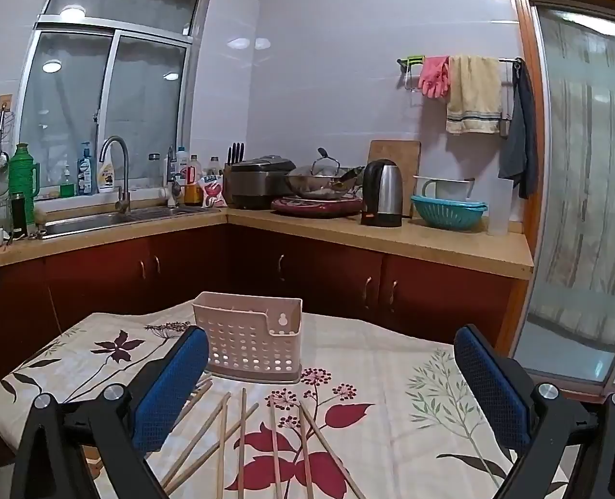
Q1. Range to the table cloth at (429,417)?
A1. Around 40.3 centimetres.

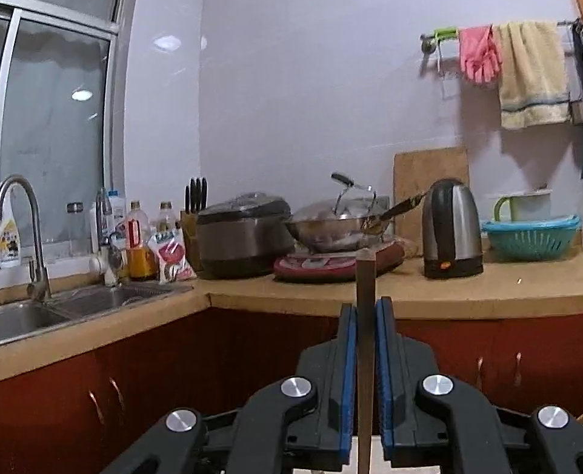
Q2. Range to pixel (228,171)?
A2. Around 166.2 centimetres.

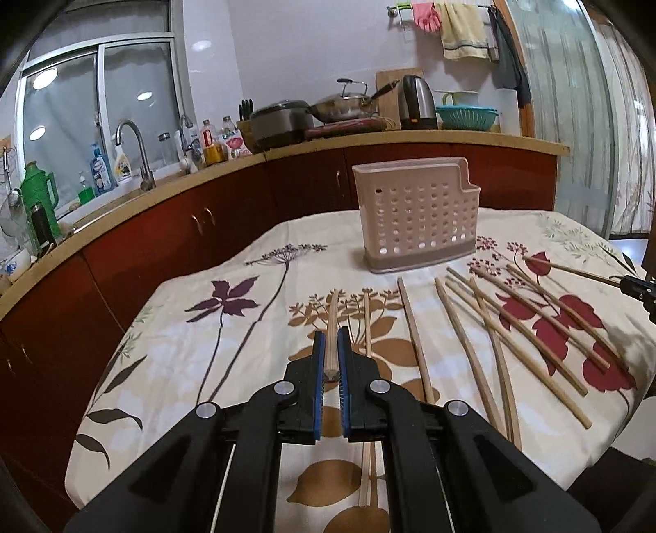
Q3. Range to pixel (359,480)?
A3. Around 13.5 centimetres.

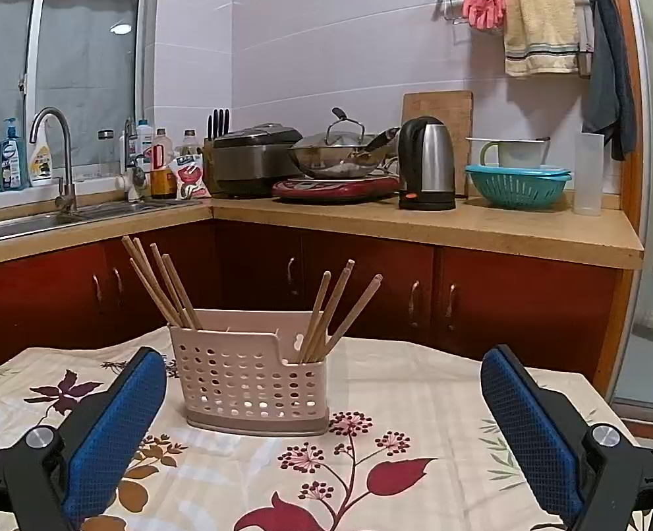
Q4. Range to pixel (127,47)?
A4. Around 155.2 centimetres.

